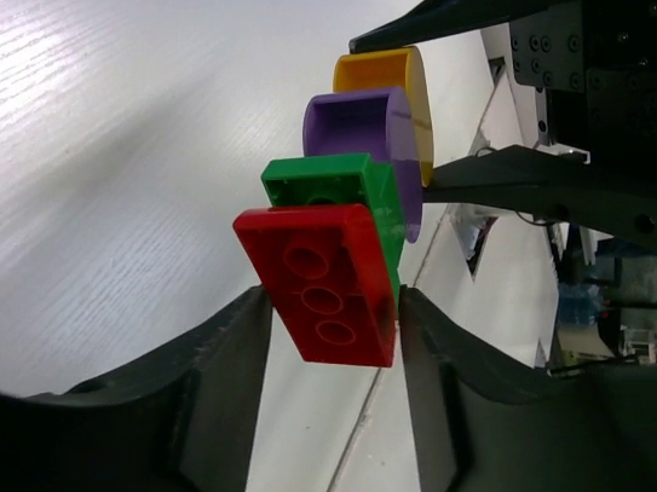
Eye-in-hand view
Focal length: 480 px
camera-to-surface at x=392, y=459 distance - 46.2 cm
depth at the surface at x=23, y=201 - 21.5 cm
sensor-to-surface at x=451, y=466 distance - 7.4 cm
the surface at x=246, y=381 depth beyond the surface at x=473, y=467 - 6.1 cm
